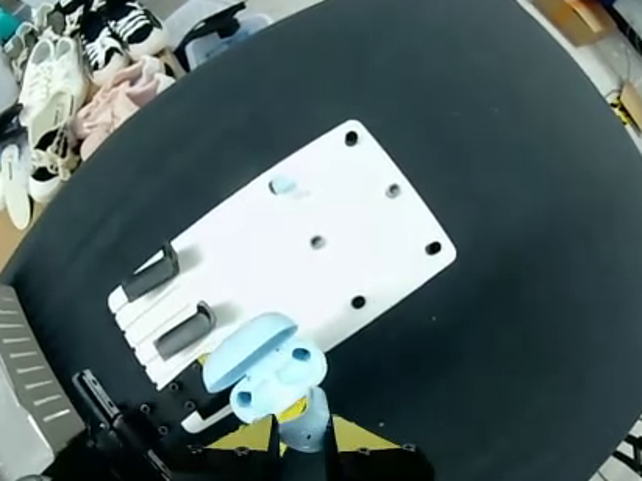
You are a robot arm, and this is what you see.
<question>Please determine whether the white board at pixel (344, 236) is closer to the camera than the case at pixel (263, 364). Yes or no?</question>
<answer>No</answer>
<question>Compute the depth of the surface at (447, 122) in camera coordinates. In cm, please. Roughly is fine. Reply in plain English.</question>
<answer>The depth of the surface at (447, 122) is 31 cm.</answer>
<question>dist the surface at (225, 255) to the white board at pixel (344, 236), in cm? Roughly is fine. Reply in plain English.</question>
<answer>A string stretched from the surface at (225, 255) to the white board at pixel (344, 236) would measure 10 cm.</answer>
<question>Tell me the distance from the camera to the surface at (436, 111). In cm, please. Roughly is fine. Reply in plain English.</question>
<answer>Relative to the camera, the surface at (436, 111) sits at a depth of 31 cm.</answer>
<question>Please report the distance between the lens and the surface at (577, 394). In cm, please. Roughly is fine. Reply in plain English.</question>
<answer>The surface at (577, 394) is at a depth of 26 cm.</answer>
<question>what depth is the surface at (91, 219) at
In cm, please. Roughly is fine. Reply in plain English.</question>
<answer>From where the picture was taken, the surface at (91, 219) is about 30 cm away.</answer>
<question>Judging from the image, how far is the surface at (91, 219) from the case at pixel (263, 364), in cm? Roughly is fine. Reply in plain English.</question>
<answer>The distance separating the surface at (91, 219) and the case at pixel (263, 364) is roughly 29 cm.</answer>
